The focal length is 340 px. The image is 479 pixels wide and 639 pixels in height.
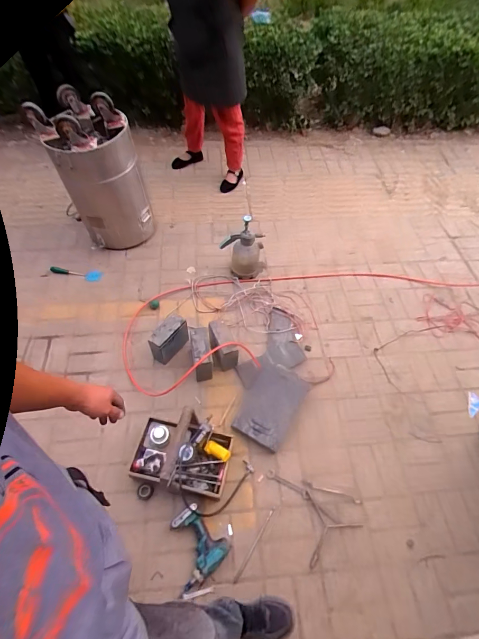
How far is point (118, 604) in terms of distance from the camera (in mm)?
465

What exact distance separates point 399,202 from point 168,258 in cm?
161.9

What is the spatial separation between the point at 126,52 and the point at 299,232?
5.242 feet

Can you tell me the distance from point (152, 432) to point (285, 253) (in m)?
1.257

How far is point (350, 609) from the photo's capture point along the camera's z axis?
3.582 feet

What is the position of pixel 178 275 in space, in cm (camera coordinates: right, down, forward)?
(-32.8, -23.7, 182.7)

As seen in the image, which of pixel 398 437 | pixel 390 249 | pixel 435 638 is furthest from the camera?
pixel 390 249

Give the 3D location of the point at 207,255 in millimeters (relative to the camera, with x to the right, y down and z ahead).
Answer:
(-185, -369, 1973)

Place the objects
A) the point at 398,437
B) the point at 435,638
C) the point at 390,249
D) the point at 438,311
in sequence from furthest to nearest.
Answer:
the point at 390,249 → the point at 438,311 → the point at 398,437 → the point at 435,638

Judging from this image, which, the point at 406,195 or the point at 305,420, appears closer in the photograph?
the point at 305,420

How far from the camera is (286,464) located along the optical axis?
1.316 m

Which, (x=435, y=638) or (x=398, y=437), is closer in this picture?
(x=435, y=638)

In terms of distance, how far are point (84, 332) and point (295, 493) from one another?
3.800 feet

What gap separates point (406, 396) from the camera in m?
1.515

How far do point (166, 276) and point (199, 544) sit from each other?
1.233 m

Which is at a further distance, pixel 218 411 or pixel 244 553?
pixel 218 411

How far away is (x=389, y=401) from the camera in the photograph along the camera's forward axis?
1.498m

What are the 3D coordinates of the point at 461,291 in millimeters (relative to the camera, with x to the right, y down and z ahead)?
(1216, -155, 1862)

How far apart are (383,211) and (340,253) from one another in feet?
1.904

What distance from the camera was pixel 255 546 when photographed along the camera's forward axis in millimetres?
1175

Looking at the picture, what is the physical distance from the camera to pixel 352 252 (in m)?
2.012

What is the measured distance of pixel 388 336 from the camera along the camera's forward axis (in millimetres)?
1702

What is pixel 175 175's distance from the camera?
8.317ft
